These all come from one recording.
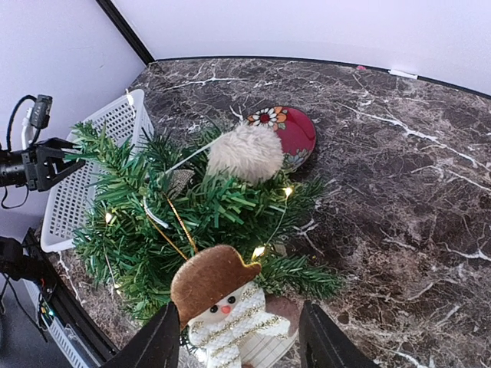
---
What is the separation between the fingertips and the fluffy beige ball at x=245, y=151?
approx 111mm

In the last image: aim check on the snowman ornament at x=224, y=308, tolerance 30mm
no

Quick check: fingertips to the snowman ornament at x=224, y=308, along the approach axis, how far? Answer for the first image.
Approx. 35mm.

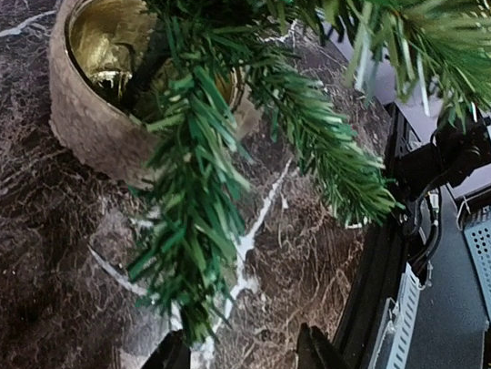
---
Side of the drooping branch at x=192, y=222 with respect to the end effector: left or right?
Left.

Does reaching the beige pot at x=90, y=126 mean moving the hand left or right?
Left, as far as I can tell.

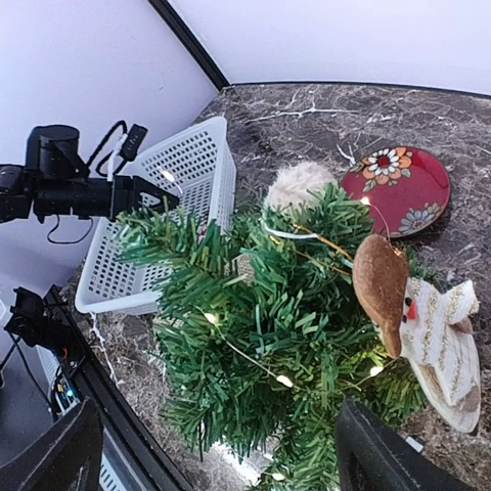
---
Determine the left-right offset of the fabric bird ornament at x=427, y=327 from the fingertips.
Looks like 97mm to the right.

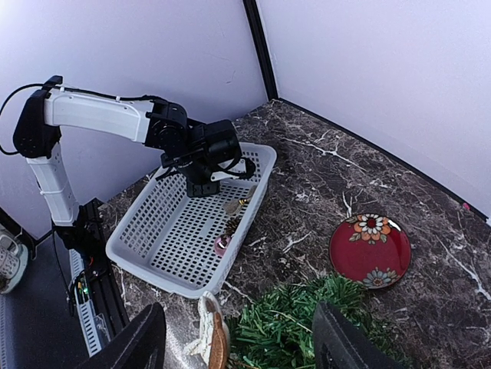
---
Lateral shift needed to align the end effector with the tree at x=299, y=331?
46mm to the right, more or less.

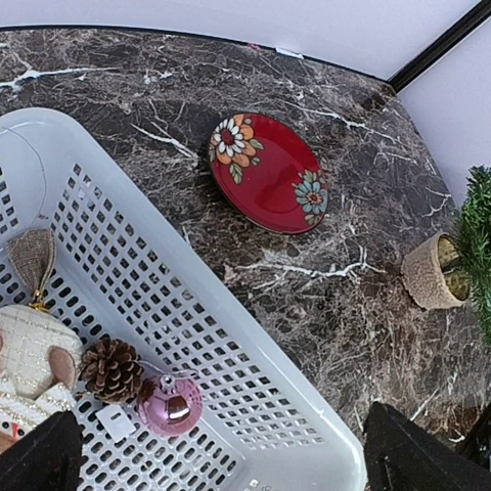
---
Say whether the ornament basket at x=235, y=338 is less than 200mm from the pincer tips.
yes

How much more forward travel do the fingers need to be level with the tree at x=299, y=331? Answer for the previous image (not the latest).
It's 49mm.

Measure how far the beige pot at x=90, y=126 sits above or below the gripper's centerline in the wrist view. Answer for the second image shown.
Move 59mm up.

